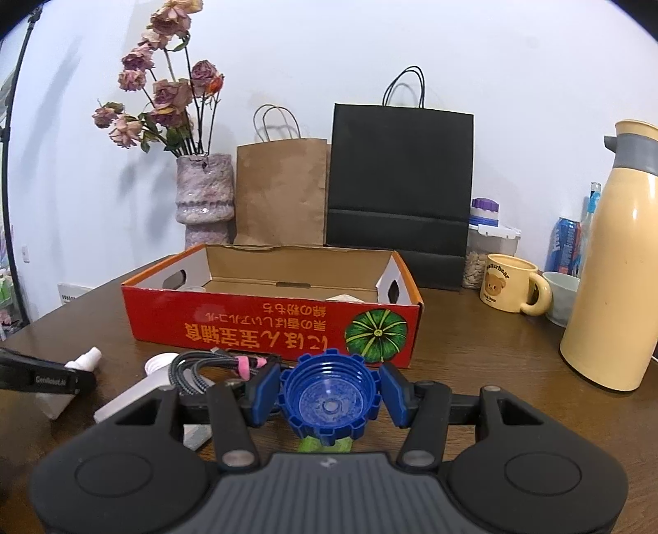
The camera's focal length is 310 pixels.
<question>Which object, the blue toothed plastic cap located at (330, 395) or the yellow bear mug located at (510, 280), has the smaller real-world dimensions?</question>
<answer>The blue toothed plastic cap</answer>
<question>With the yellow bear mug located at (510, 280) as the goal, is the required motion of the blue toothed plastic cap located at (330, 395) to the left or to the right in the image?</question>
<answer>Right</answer>
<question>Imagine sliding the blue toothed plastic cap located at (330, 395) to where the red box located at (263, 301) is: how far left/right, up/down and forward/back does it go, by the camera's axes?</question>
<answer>2.4 in to the left / 1.6 in up / 5.6 in forward</answer>
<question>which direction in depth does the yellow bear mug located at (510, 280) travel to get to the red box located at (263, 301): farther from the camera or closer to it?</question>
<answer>Closer</answer>
